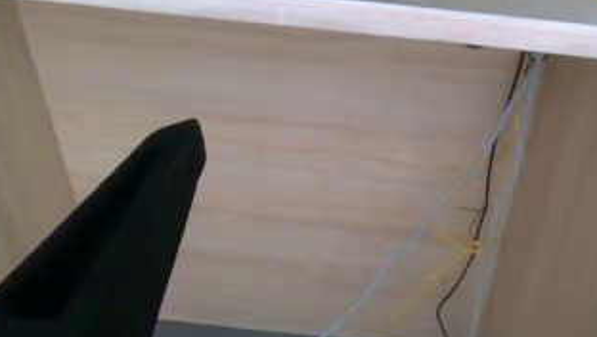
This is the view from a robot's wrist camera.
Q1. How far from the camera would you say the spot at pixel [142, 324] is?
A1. Roughly 10.5 centimetres from the viewpoint.

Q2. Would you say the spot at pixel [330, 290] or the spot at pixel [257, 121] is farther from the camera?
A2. The spot at pixel [330, 290] sits farther back.

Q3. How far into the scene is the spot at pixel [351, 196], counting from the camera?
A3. Somewhere near 98.7 centimetres.

